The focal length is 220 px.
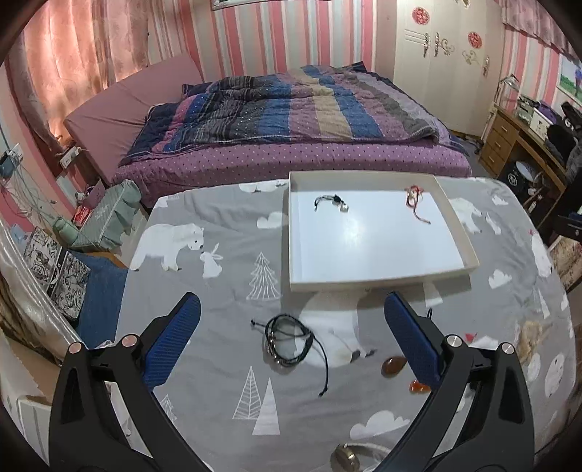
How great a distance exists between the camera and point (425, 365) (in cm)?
6.2

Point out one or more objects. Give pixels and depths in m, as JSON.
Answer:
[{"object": "bear-print cloth", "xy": [226, 367], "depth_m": 0.252}]

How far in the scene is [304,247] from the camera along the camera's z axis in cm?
36.8

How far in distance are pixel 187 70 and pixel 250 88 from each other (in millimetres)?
1222

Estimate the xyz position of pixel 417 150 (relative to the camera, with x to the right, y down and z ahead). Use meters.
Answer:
(0.672, -0.431, 1.003)

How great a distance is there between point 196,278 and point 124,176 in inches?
45.98

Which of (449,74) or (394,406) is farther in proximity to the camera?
(449,74)

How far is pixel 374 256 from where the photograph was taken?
0.35 m

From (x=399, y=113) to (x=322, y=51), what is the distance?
1672 millimetres

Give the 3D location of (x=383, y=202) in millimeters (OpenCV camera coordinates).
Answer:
(187, -60, 424)

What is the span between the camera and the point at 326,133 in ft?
3.44

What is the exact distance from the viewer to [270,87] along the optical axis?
1423mm

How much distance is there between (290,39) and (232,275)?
9.141ft

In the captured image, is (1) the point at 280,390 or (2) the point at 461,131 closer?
(1) the point at 280,390

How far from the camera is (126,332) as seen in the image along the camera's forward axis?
274 millimetres

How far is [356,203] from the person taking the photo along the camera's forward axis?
42.3 centimetres

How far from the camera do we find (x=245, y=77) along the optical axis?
1.46 meters

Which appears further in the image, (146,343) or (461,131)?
(461,131)
